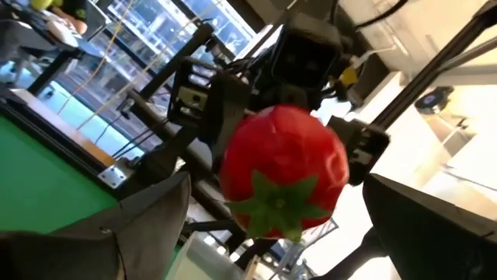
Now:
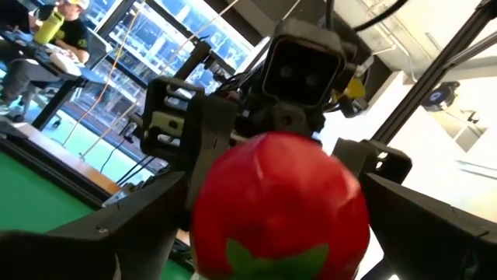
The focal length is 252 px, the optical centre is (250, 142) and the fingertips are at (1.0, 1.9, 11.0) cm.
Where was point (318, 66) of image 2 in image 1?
[318, 55]
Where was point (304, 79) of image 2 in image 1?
[305, 65]
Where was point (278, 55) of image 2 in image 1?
[286, 45]
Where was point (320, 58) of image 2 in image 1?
[320, 49]
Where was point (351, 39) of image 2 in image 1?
[350, 33]
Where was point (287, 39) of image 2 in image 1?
[295, 32]
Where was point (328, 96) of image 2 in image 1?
[326, 81]
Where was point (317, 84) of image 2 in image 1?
[316, 69]
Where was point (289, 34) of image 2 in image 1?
[297, 28]
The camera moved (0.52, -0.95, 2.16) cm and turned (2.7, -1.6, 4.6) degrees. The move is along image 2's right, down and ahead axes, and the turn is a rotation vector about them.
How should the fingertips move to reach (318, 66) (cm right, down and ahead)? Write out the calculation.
Same point in image 1: (318, 55)
Lens distortion: small
Without the rotation = (318, 55) rotated by (-2.7, 1.6, -4.6) degrees = (318, 62)
Disparity in y = 62 - 66 = -4 px, too small to triangulate
Depth ≈ 16.4 cm
Right of the camera = (x - centre x) · depth / focal length = (318 - 250) · 16.4 / 252 = 4.4 cm
Down from the camera = (y - centre y) · depth / focal length = (66 - 142) · 16.4 / 252 = -4.9 cm
From the fingertips = (right, down, depth) - fingertips = (4.4, -4.9, 16.4) - (1.0, 1.9, 11.0) = (3.4, -6.8, 5.4) cm
Is that point where the fingertips would close? no
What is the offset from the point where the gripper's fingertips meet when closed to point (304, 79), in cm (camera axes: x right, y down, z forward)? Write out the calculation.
Same point in image 1: (305, 65)
Lens distortion: small
Without the rotation = (305, 65) rotated by (-2.7, 1.6, -4.6) degrees = (306, 73)
Disparity in y = 73 - 79 = -6 px, too small to triangulate
Depth ≈ 17.2 cm
Right of the camera = (x - centre x) · depth / focal length = (304 - 250) · 17.2 / 252 = 3.7 cm
Down from the camera = (y - centre y) · depth / focal length = (79 - 142) · 17.2 / 252 = -4.3 cm
From the fingertips = (right, down, depth) - fingertips = (3.7, -4.3, 17.2) - (1.0, 1.9, 11.0) = (2.7, -6.2, 6.2) cm
Is that point where the fingertips would close? no
